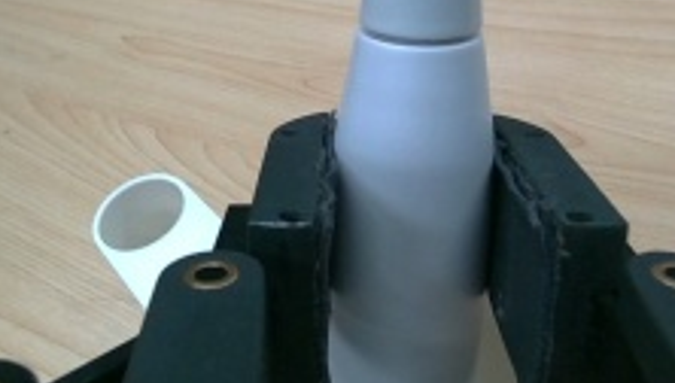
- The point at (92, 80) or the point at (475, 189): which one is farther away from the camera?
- the point at (92, 80)
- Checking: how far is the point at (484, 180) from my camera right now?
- 0.094 m
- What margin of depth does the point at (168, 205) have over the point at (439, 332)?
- 0.047 m
